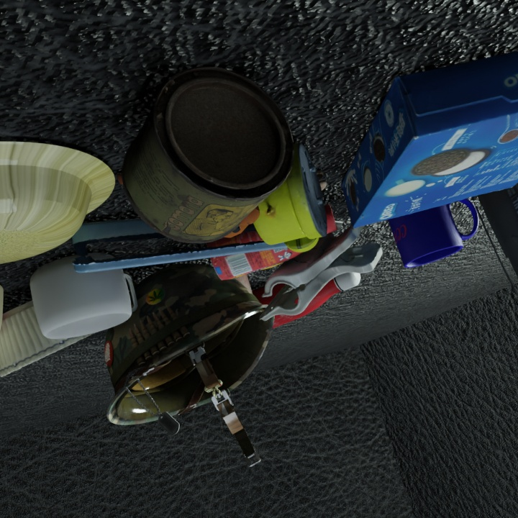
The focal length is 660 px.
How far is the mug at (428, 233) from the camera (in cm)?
85.0
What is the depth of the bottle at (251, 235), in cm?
71.5
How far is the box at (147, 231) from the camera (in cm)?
63.0
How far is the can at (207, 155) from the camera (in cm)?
42.2
